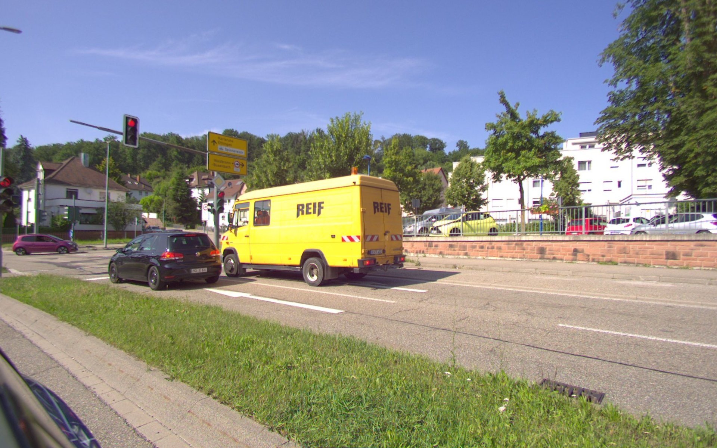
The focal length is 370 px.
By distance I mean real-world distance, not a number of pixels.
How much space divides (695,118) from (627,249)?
16538mm

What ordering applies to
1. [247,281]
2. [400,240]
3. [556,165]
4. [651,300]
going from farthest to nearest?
[556,165] → [247,281] → [400,240] → [651,300]

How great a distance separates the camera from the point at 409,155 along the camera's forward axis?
90.6ft

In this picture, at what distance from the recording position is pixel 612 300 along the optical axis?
7292 millimetres

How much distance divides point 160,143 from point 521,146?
639 inches

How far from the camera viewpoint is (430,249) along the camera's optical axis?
55.6 feet

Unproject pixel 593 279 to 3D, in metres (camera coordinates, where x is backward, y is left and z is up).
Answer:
(-10.03, -6.48, -1.48)

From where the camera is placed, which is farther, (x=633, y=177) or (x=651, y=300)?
(x=633, y=177)

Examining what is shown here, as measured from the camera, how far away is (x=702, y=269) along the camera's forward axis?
11.0 metres

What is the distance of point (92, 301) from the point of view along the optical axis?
7091mm

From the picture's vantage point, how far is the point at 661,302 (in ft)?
22.9

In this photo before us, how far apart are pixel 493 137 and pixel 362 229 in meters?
9.94

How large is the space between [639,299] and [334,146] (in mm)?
17197

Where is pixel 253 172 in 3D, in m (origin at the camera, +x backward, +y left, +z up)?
(-32.47, 8.68, 4.23)

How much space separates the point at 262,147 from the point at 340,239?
84.9ft

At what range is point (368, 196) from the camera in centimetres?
916

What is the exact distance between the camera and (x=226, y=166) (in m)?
19.6

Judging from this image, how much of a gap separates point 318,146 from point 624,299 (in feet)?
57.5

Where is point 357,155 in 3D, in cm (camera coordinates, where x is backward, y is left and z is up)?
(-2234, -27, 393)

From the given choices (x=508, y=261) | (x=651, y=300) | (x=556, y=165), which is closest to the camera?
(x=651, y=300)

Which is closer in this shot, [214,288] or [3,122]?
[214,288]

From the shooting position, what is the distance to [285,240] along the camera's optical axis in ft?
34.0

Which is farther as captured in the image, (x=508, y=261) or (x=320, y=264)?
(x=508, y=261)
